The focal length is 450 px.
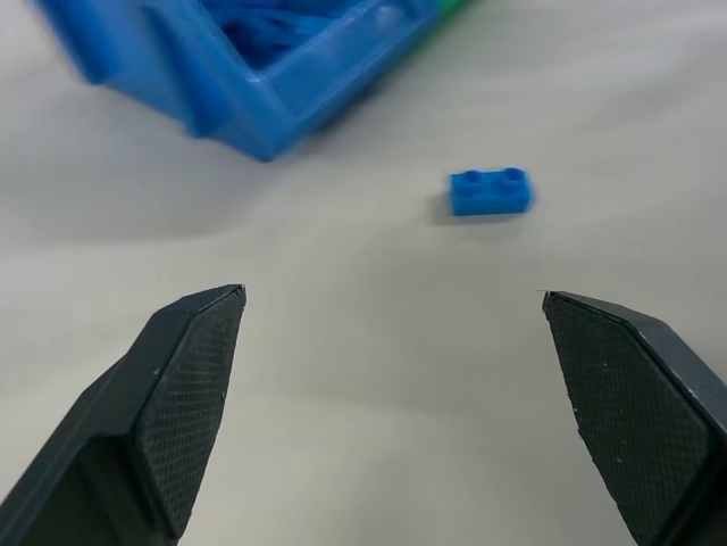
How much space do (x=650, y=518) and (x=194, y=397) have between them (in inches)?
2.84

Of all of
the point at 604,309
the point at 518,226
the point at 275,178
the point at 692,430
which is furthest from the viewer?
the point at 275,178

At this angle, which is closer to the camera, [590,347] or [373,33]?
[590,347]

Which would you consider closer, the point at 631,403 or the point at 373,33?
the point at 631,403

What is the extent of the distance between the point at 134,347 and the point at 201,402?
15 millimetres

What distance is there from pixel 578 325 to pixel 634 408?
2.1cm

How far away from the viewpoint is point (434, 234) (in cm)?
18.3

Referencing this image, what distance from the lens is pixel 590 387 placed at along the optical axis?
83 millimetres

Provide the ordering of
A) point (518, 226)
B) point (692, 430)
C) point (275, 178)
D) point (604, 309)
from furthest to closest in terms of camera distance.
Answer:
point (275, 178) > point (518, 226) > point (604, 309) > point (692, 430)

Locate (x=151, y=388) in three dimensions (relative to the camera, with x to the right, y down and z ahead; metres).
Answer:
(-0.029, 0.016, 0.061)

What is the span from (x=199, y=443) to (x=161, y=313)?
0.023 m

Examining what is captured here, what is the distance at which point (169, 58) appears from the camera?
0.194m

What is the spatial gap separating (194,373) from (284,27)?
234mm

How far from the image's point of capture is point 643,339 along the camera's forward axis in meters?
0.071

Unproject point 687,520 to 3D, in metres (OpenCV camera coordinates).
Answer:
(0.044, 0.033, 0.060)

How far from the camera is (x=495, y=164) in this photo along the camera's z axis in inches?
7.93

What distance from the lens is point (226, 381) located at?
9.0 cm

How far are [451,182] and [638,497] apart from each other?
0.139 m

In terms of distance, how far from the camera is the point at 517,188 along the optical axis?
0.175 metres

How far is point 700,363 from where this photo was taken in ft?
0.216

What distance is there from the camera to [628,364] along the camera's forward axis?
72mm

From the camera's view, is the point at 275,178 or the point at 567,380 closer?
the point at 567,380

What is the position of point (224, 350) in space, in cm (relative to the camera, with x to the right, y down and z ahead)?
(-2.7, 1.5, 8.7)
